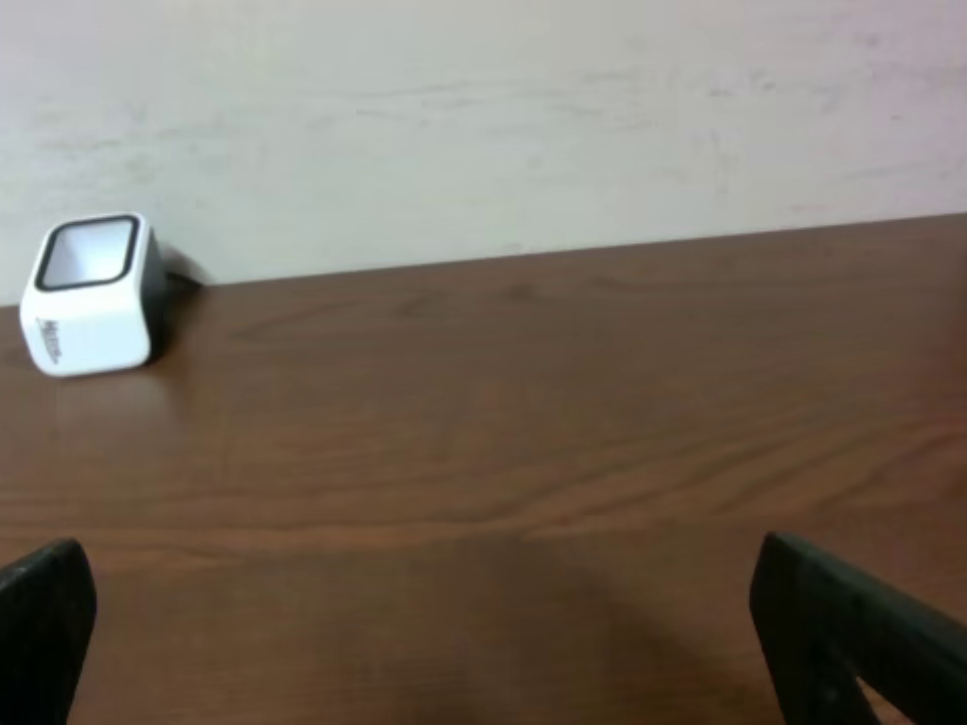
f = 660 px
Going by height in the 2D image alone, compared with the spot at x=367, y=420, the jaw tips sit lower.
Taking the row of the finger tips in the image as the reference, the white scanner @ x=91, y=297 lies above it.
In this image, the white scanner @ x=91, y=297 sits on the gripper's left.
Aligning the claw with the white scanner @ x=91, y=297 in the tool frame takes 23.1 cm left and 7.9 cm down.
